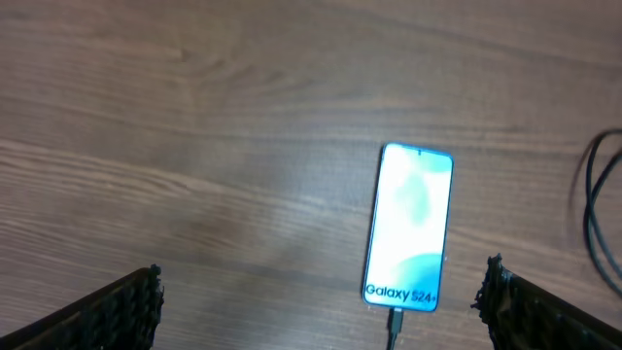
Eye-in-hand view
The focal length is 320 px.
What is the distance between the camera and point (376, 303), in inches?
~11.9 inches
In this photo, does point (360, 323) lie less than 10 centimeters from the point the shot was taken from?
No
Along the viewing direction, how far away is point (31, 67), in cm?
~29.9 centimeters
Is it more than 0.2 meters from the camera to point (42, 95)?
Yes
